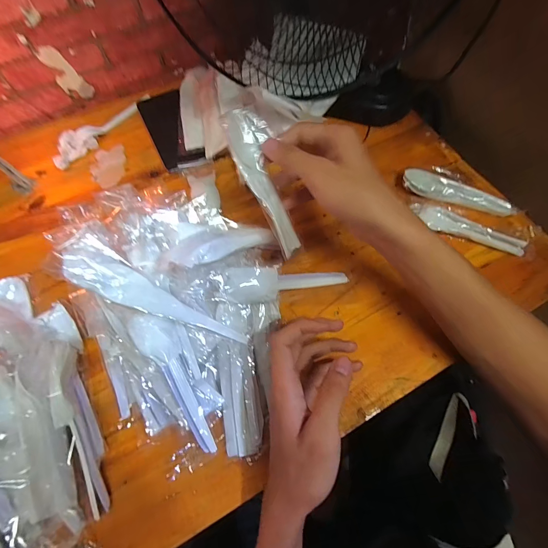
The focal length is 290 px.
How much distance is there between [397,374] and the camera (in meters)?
0.31

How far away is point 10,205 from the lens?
402 millimetres

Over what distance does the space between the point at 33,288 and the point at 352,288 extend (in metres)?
0.38

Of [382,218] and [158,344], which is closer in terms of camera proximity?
[382,218]

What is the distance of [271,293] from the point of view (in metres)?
0.31

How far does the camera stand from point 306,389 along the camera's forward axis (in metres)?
0.28

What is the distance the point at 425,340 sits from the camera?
12.75 inches

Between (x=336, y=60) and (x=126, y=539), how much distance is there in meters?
0.60

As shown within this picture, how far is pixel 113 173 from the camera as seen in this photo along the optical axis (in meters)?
0.43

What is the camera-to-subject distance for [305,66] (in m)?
0.42

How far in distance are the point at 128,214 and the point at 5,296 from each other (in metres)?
0.17

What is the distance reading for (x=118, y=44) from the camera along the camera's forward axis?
443mm

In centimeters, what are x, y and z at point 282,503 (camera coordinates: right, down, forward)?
(0.7, 18.0, 23.0)

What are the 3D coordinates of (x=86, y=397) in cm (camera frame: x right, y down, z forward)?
(-18.9, 12.5, 29.6)

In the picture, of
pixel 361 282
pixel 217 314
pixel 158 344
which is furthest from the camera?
pixel 361 282

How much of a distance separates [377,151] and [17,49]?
20.38 inches

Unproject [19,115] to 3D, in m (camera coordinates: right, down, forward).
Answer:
(-0.394, -0.245, 0.453)

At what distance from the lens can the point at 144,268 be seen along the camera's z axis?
0.912ft

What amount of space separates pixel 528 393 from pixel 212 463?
28.9 cm

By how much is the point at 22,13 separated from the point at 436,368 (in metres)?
0.66

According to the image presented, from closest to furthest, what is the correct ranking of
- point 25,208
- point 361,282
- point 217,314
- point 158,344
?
point 158,344 < point 217,314 < point 361,282 < point 25,208

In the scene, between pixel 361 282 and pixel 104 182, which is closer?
pixel 361 282

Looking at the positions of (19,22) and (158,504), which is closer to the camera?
(158,504)
